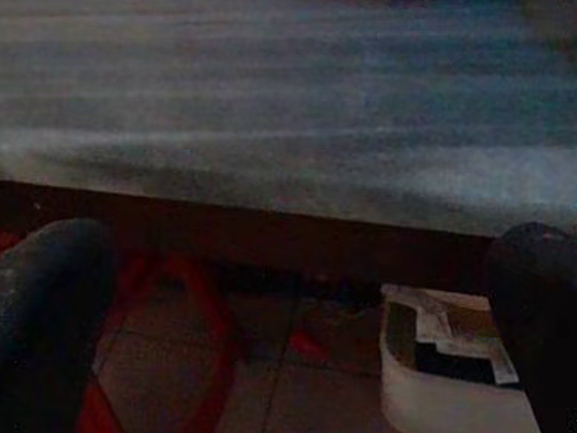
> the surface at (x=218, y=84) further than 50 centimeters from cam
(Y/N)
N
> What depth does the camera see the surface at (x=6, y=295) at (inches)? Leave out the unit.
2.7
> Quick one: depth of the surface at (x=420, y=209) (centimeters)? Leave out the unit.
17.3
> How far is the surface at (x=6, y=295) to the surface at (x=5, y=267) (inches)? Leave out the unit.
0.3
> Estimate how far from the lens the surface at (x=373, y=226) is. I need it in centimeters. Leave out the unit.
17.9
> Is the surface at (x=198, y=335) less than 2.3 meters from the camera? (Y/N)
Y
